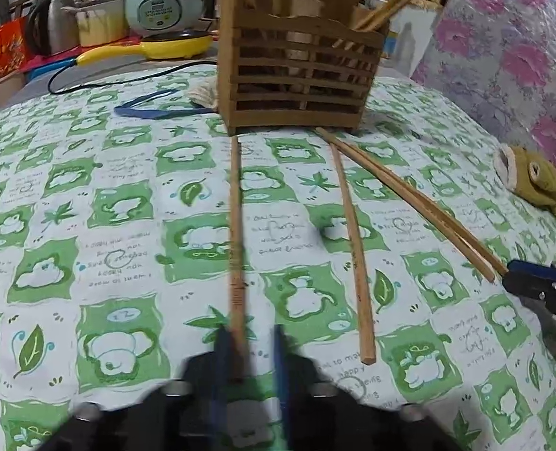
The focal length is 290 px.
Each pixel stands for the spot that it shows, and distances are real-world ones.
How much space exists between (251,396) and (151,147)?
0.201 metres

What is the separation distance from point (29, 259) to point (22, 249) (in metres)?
0.014

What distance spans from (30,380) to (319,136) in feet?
0.953

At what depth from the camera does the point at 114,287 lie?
126 millimetres

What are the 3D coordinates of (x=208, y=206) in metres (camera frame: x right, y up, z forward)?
(-0.043, 0.012, 0.178)

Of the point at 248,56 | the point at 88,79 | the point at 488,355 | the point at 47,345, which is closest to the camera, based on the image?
the point at 47,345

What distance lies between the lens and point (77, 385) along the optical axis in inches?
3.46

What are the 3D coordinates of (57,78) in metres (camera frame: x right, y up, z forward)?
(-0.391, 0.291, 0.373)

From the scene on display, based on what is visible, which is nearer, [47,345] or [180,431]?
[180,431]

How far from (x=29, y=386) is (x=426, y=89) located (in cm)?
77.4

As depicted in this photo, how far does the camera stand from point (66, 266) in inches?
5.05

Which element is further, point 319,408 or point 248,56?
point 248,56

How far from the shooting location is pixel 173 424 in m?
0.060

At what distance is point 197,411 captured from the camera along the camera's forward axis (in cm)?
6.6

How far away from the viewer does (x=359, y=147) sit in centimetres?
27.5

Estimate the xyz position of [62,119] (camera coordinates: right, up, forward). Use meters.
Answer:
(-0.244, 0.135, 0.256)

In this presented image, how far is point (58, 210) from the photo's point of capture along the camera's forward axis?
0.156 metres

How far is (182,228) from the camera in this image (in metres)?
0.162

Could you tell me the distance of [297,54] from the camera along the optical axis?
0.723 feet

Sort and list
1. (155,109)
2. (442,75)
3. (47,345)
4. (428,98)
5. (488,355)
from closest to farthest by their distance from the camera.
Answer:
(47,345) < (488,355) < (155,109) < (428,98) < (442,75)

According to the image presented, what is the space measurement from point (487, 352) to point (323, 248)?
12.7 centimetres

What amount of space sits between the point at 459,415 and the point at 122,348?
169mm

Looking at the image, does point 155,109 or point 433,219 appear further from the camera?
point 155,109
